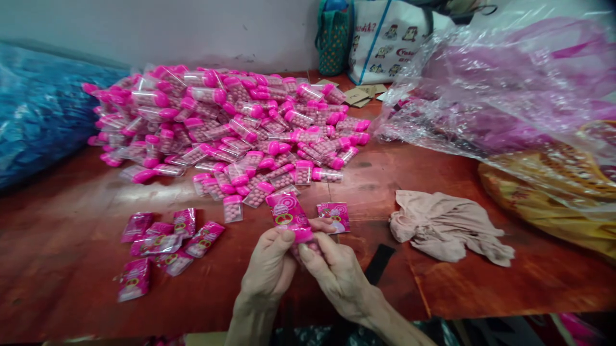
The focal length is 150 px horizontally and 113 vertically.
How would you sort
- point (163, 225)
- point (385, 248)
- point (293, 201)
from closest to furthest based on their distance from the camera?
point (293, 201)
point (385, 248)
point (163, 225)

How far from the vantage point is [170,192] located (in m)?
0.35

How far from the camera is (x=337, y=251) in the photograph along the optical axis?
168mm

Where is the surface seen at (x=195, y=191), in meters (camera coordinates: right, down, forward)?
(-0.266, 0.060, 0.346)

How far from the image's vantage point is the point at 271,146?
13.06 inches

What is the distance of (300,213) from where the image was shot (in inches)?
7.33

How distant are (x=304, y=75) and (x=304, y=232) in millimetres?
716

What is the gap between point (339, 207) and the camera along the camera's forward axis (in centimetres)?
30.2

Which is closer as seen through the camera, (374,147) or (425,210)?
(425,210)

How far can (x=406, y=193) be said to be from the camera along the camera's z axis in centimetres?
31.6

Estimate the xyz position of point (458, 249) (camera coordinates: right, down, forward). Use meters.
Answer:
(0.237, 0.167, 0.244)

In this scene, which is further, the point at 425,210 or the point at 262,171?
the point at 262,171

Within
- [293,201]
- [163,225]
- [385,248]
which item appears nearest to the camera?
[293,201]

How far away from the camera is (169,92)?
35.4cm

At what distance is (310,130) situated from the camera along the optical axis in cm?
36.4

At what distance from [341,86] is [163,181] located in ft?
2.15

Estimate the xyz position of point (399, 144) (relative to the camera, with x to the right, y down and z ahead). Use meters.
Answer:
(0.222, -0.091, 0.383)

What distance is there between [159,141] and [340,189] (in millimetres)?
445

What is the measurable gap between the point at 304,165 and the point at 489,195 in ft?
1.29

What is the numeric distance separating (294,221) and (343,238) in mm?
152

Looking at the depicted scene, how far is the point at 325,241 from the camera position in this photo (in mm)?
178

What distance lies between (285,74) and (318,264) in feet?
2.58
